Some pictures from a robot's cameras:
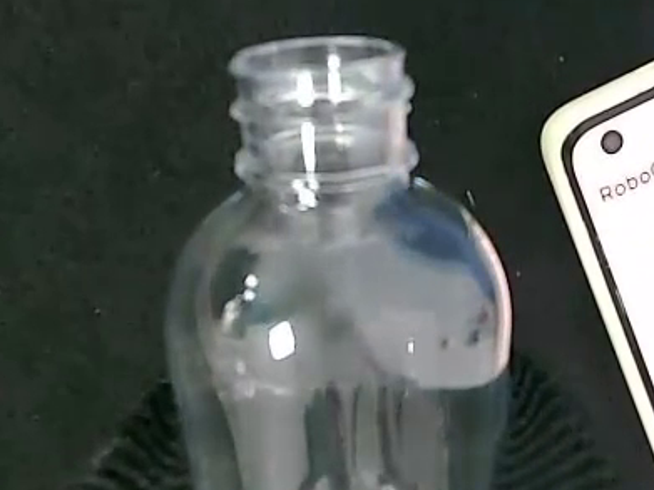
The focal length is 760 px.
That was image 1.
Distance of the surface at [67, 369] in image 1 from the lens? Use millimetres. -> 161 mm
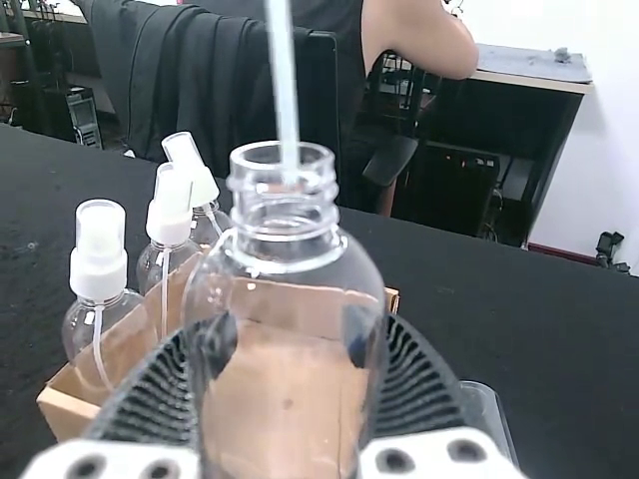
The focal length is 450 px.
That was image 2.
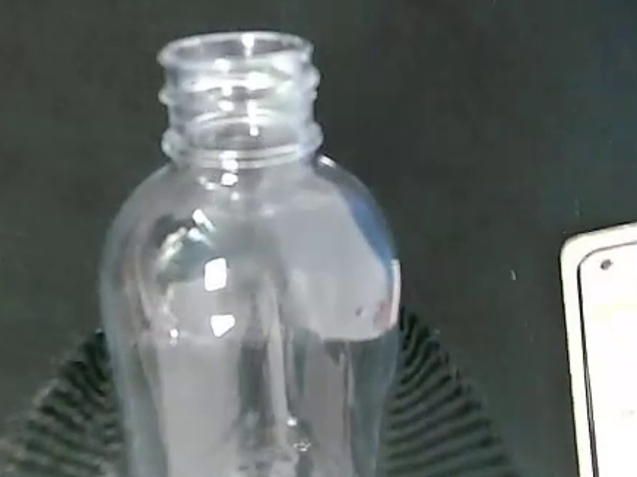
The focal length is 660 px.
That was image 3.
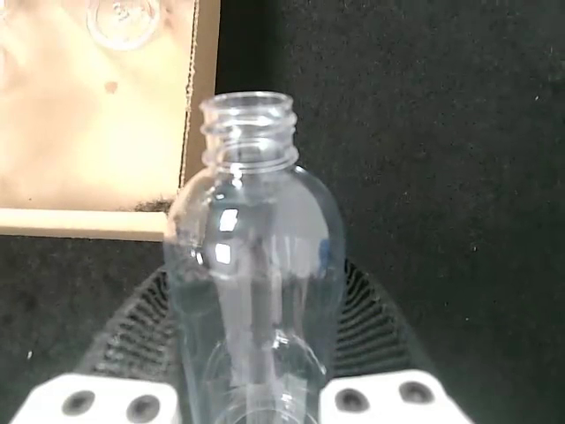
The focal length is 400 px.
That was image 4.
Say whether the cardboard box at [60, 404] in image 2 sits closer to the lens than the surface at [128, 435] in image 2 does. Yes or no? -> no
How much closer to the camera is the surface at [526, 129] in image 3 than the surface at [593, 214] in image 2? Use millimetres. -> 1167 mm
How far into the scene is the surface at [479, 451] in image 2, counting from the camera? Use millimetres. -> 76 mm
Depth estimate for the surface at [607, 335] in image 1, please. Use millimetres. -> 167 mm
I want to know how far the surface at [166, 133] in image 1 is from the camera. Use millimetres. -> 152 mm
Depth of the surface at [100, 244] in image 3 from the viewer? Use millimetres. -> 191 mm
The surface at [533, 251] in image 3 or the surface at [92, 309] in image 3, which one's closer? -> the surface at [92, 309] in image 3
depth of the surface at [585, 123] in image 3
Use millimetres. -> 230 mm
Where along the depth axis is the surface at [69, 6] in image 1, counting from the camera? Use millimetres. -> 147 mm
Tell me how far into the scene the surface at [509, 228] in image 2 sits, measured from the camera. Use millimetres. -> 1634 mm
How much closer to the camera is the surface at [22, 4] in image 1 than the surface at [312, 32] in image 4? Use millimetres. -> 53 mm
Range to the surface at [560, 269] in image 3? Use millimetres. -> 233 mm
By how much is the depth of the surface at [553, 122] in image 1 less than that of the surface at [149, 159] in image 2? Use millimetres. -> 541 mm
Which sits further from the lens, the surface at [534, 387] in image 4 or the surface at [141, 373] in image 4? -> the surface at [534, 387] in image 4
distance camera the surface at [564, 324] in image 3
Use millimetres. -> 236 mm
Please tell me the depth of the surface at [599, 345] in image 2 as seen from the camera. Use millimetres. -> 326 mm
